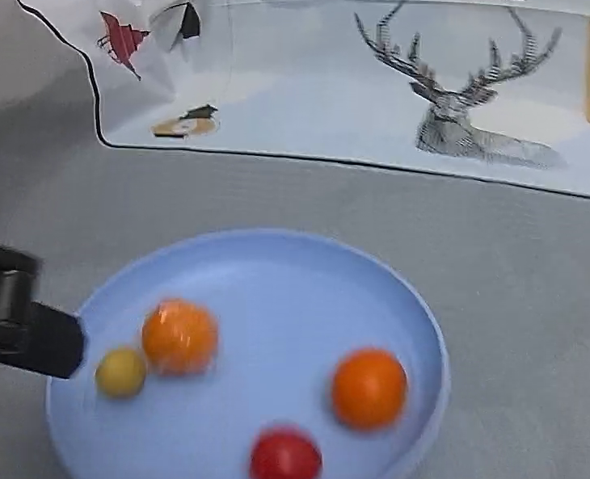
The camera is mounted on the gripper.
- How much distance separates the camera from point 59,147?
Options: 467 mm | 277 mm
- 467 mm
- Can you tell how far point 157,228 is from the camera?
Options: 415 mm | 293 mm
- 415 mm
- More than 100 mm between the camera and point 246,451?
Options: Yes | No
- Yes
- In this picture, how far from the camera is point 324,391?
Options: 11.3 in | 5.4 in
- 11.3 in
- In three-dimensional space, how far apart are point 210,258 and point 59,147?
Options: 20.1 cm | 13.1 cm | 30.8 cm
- 20.1 cm
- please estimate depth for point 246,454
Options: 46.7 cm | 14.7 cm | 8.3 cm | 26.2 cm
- 26.2 cm
